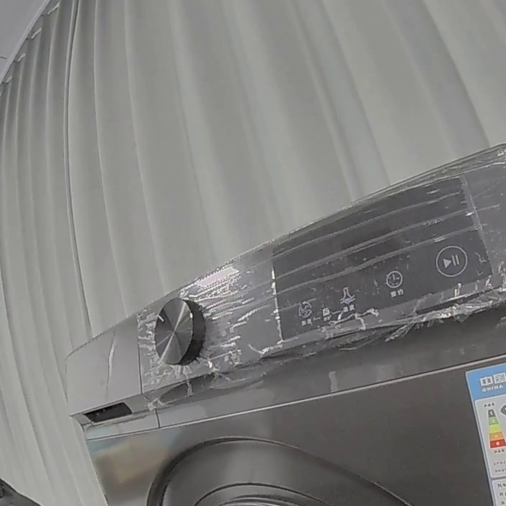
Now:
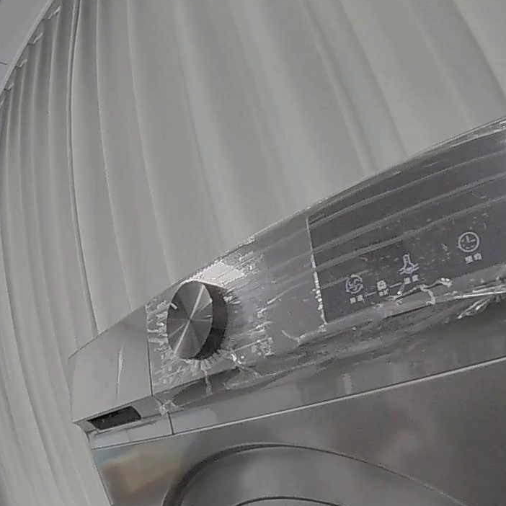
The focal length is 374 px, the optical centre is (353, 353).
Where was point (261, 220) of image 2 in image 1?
[246, 232]
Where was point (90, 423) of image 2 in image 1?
[85, 416]
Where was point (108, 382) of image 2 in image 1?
[103, 380]
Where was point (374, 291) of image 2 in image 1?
[320, 316]
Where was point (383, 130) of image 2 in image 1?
[364, 142]
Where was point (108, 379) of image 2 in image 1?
[103, 377]
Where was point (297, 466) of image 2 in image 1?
[262, 457]
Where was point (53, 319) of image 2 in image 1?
[47, 313]
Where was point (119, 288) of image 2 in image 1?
[112, 288]
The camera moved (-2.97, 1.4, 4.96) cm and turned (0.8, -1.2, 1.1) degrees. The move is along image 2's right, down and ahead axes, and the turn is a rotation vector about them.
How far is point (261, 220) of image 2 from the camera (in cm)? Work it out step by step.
Same point in image 1: (246, 232)
Lens distortion: too large to triangulate
Depth by eye: about 81.1 cm
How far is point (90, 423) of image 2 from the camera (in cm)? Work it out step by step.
Same point in image 1: (85, 416)
Lens distortion: too large to triangulate
Depth by eye: about 40.1 cm
